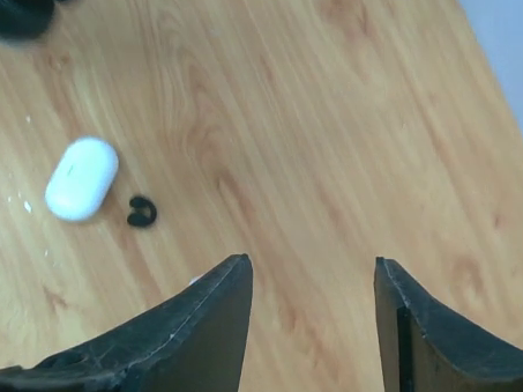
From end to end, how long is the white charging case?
about 0.066 m

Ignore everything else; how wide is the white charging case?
about 0.039 m

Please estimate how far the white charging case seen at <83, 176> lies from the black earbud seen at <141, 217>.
about 0.053 m

